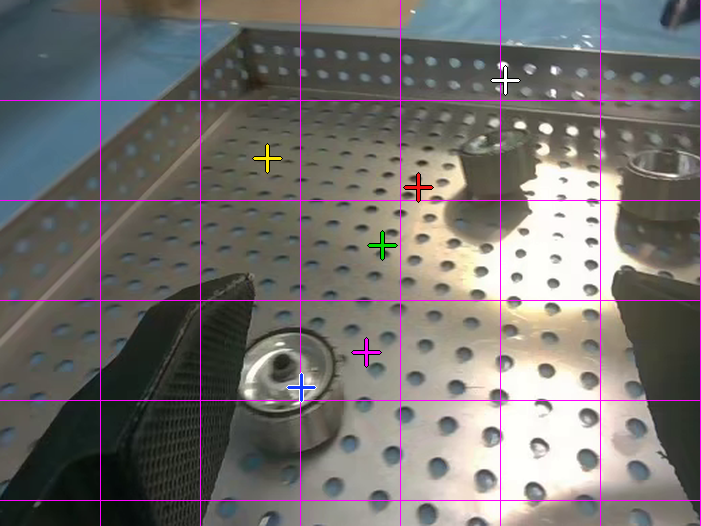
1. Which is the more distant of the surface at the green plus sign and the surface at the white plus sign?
the surface at the white plus sign
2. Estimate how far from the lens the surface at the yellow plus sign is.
roughly 31.1 cm
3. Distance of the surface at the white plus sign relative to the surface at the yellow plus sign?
roughly 15.4 cm
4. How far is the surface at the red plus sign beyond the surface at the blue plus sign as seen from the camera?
roughly 10.7 cm
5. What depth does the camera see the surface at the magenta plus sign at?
roughly 20.4 cm
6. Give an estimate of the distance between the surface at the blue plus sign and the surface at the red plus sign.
roughly 14.2 cm
